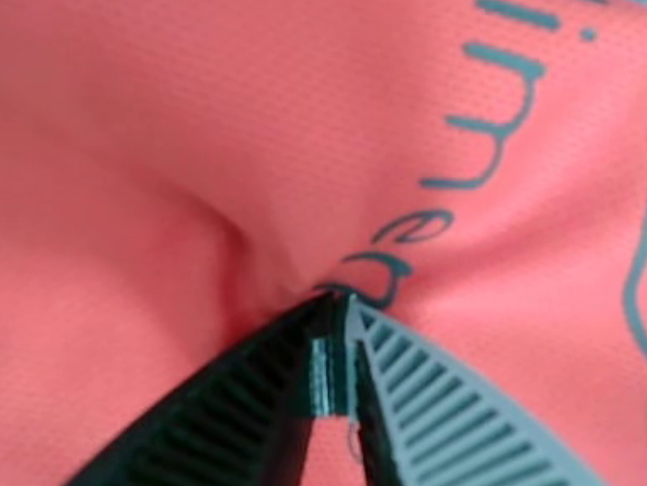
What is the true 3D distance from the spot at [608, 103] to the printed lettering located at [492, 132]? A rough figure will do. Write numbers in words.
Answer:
two centimetres
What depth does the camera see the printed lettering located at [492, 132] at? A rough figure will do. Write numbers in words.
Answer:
eleven centimetres
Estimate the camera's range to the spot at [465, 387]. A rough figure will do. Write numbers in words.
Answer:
ten centimetres
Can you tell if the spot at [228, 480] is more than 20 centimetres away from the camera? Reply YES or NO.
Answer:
NO
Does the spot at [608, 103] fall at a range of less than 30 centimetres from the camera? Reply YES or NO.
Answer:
YES
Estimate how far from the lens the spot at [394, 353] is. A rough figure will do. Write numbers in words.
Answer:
eleven centimetres
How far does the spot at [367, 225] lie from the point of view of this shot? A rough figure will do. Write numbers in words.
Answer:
twelve centimetres
